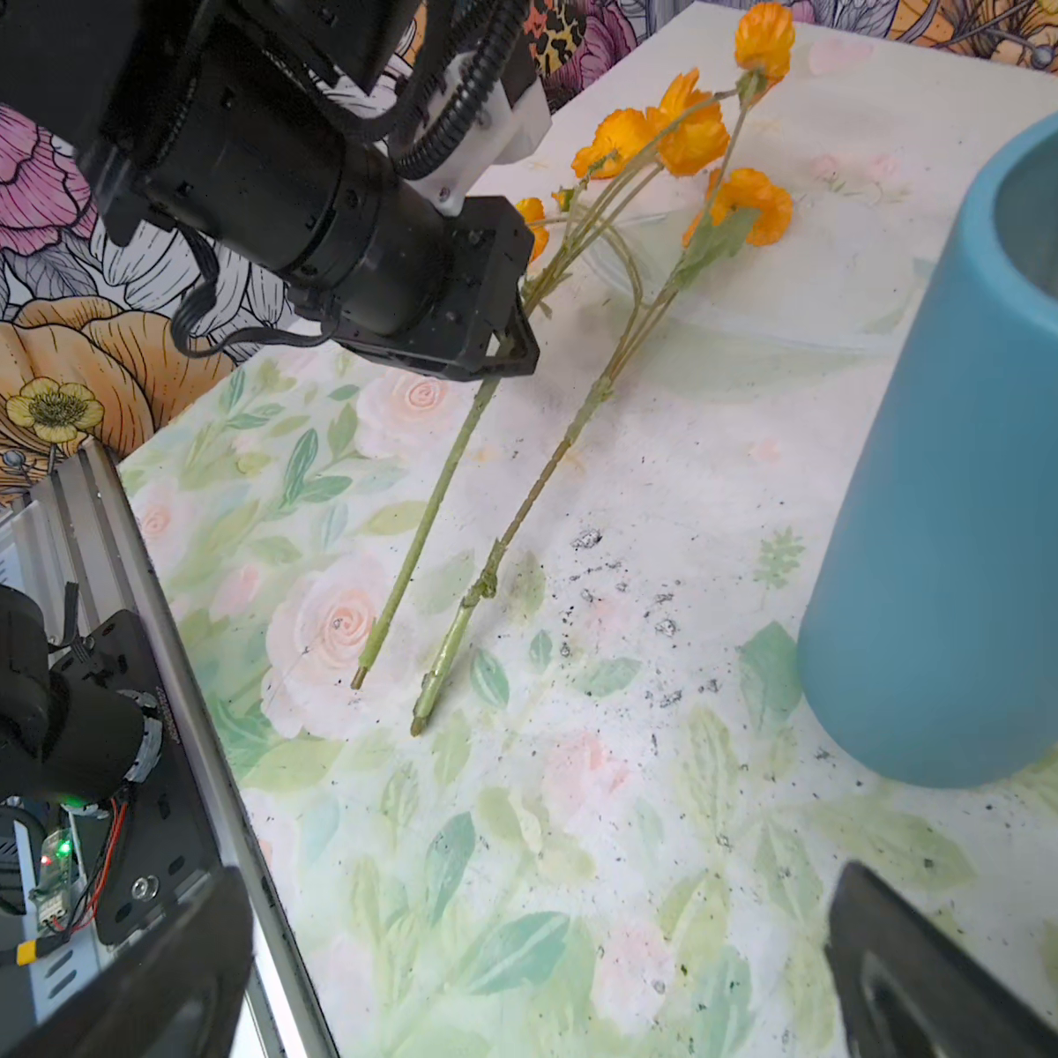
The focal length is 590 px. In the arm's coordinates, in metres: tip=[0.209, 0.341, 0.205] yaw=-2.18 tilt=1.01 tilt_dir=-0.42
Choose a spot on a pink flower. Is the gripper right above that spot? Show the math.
Pink flower: at (635, 964)
Spot straight below the gripper: (663, 908)
Gap right in the picture ≈ -0.014 m
Gap up in the picture ≈ -0.020 m
Picture right, in the arm's axes = (cos(yaw), sin(yaw)) = (cos(-2.18), sin(-2.18)) = (-0.572, -0.820)
Picture up, in the arm's axes = (-sin(yaw), cos(yaw)) = (0.820, -0.572)
Move = gap right × picture right + gap up × picture up = -0.014 × (-0.572, -0.820) + (-0.020) × (0.820, -0.572) = (-0.008, 0.023) m
Goal = tip + move = (0.209, 0.341) + (-0.008, 0.023) = (0.201, 0.364) m
Length of the move = √((-0.008)² + 0.023²) = 0.024 m
Lined up (within 0.02 m)? 0.024 ≥ 0.02, so no
